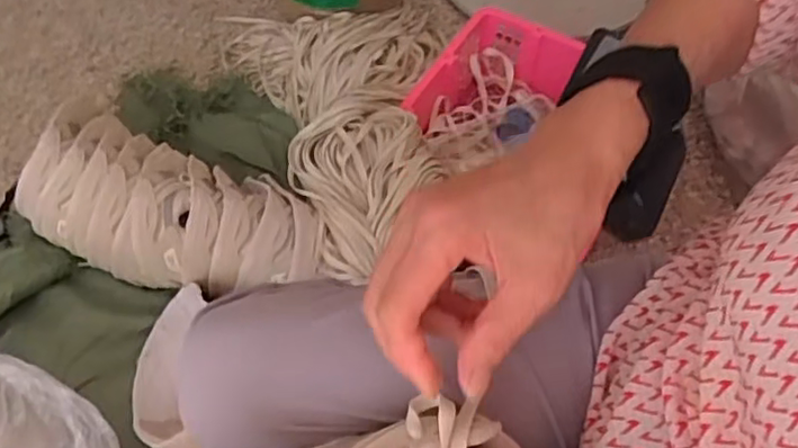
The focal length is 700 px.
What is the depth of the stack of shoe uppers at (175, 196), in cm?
88.2
